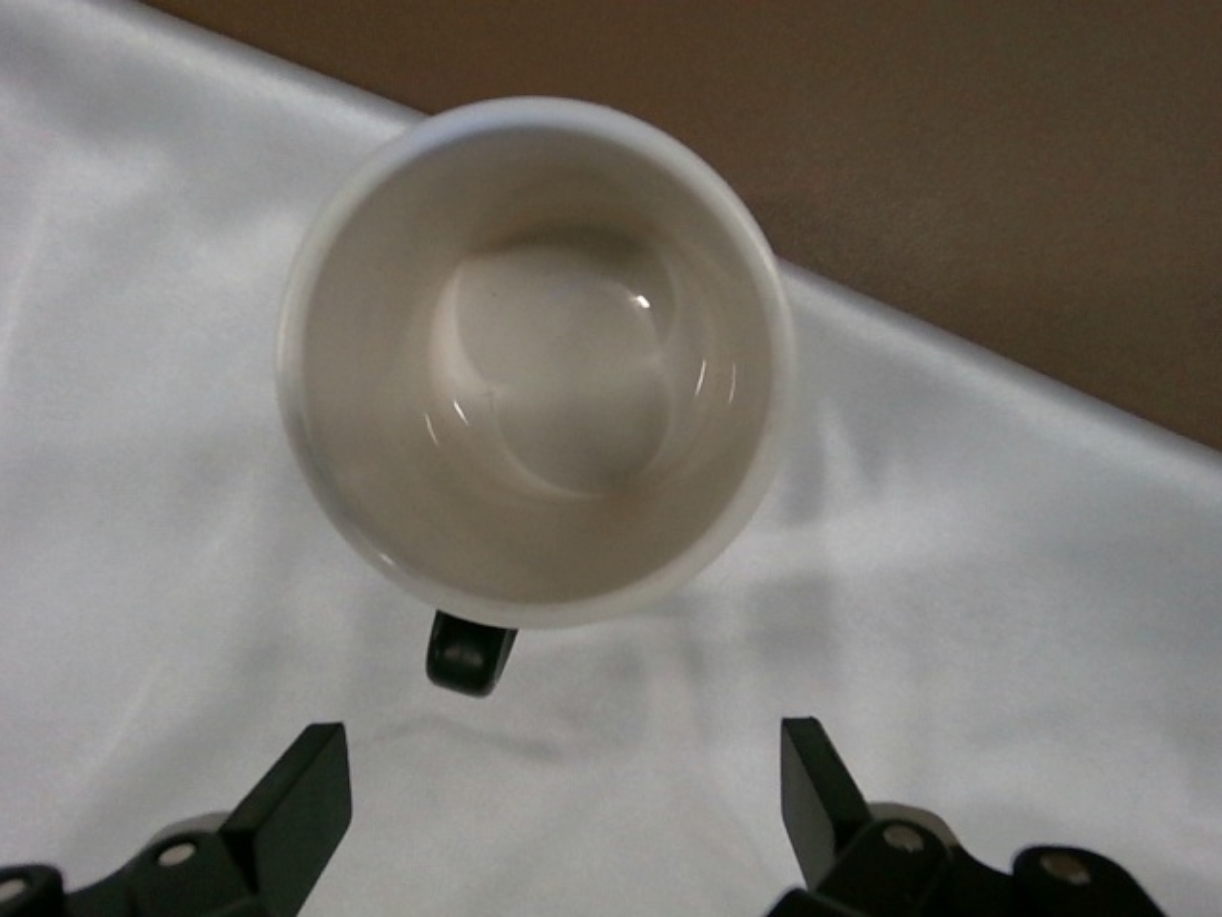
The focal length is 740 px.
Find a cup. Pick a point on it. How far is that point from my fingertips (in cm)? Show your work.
Where the fingertips would meet: pixel (567, 730), depth: about 16.4 cm
Cup: pixel (537, 352), depth: about 22.1 cm
Ahead = object depth - fingertip depth = 22.1 - 16.4 = 5.7 cm
Right of the fingertips: about -1.3 cm
Down from the fingertips: about -9.2 cm
Distance = sqrt(ahead^2 + right^2 + down^2) = sqrt(5.7^2 + (-1.3)^2 + (-9.2)^2) = 10.9 cm
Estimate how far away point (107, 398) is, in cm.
22.4
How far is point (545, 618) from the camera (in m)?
0.168
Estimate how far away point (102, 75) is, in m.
0.210
